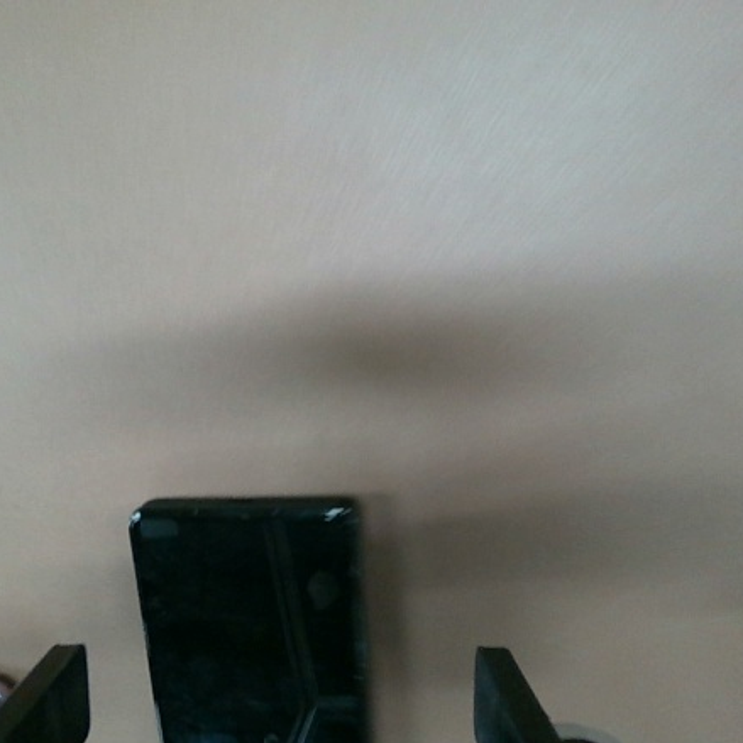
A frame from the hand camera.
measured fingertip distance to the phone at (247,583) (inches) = 1.5
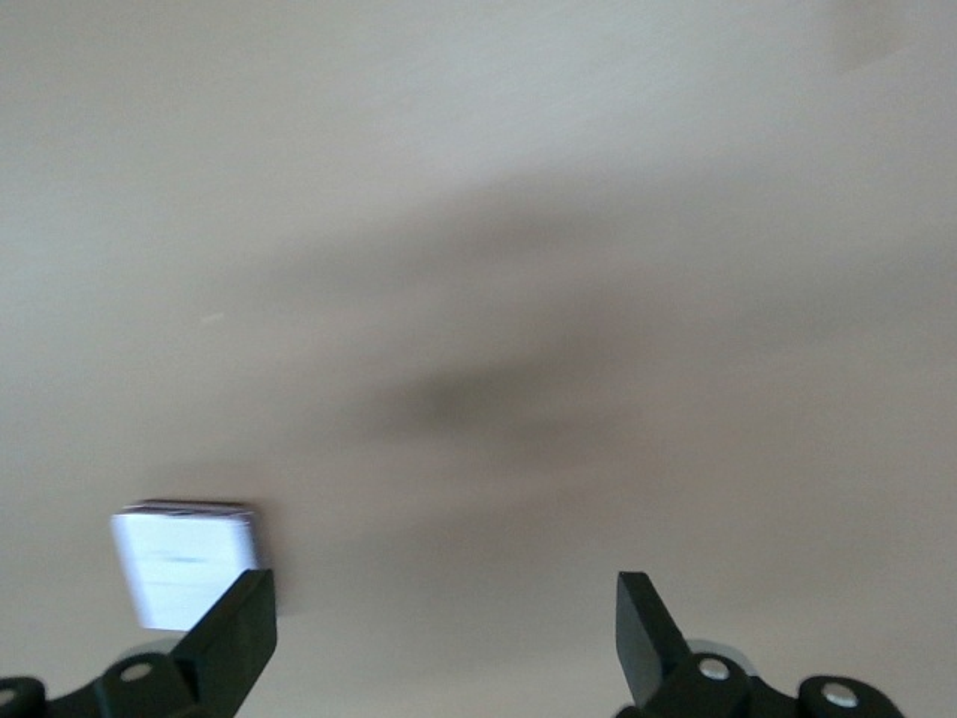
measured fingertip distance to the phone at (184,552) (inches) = 9.5
